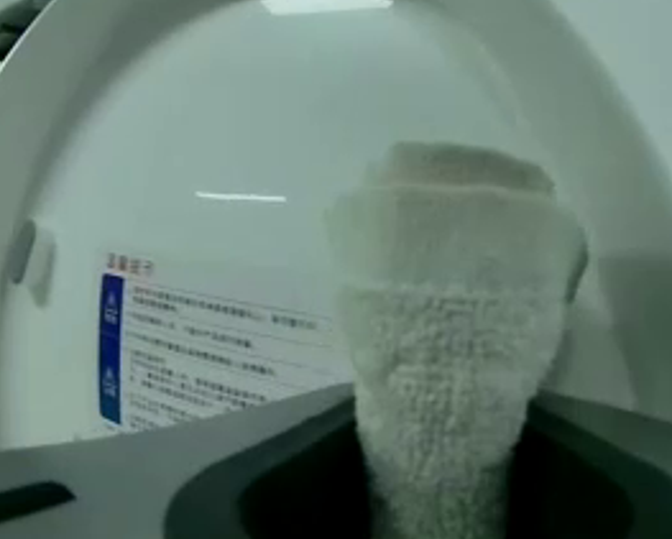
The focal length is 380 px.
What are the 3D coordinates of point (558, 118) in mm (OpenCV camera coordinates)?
(81, -55, 119)

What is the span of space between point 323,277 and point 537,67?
0.119 meters

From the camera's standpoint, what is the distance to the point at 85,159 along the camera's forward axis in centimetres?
20.6

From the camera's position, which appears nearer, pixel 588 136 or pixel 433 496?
pixel 433 496

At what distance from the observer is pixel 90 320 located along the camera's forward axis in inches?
8.14

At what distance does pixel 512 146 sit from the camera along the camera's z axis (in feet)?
0.412

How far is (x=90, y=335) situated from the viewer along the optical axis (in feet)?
0.680

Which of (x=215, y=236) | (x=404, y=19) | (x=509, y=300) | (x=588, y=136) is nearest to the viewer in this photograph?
(x=509, y=300)

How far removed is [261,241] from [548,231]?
123 mm

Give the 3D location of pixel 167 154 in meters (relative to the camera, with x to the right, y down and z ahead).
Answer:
(-0.085, -0.053, 0.185)

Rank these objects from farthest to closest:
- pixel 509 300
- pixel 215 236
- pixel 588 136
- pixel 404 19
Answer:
pixel 215 236, pixel 404 19, pixel 588 136, pixel 509 300

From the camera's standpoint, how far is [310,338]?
160 millimetres

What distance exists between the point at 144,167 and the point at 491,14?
0.587ft

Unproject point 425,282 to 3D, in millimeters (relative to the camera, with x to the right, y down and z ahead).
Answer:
(16, 3, 70)

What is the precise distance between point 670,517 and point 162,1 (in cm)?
27.7

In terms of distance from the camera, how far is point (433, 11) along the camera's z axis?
0.133 m

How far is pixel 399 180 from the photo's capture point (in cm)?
7.2

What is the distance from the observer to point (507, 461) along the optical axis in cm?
7.1

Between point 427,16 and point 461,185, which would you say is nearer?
point 461,185

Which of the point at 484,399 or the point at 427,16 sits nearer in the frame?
the point at 484,399

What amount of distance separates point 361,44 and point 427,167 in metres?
0.107

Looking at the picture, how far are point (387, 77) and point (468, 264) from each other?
0.354 ft

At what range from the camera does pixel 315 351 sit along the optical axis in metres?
0.159
